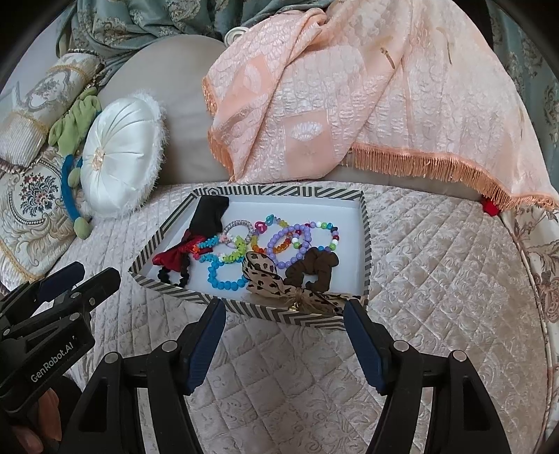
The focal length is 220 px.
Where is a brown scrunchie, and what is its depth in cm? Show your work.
Pixel: (313, 271)
Opposite edges: (292, 263), (331, 274)
Apparent size = sqrt((331 - 292)^2 + (274 - 263)^2) = 41 px
Actual size ≈ 4.9 cm
Depth = focal length * actual size / apparent size = 220 * 4.9 / 41 = 26.3 cm
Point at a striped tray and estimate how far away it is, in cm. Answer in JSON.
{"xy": [365, 244], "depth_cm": 26.6}
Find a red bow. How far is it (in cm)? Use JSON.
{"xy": [173, 258], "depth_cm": 29.1}
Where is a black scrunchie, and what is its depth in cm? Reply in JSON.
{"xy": [208, 213], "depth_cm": 34.0}
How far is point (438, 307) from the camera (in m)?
0.20
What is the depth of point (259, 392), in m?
0.17
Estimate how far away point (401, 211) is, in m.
0.34
